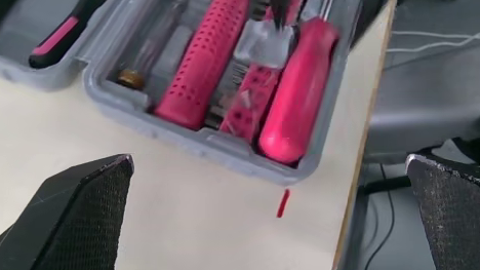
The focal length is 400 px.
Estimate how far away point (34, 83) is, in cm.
19.6
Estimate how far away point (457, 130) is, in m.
0.370
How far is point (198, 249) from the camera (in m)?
0.185
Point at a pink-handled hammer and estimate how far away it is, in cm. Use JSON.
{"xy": [203, 56], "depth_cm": 21.4}
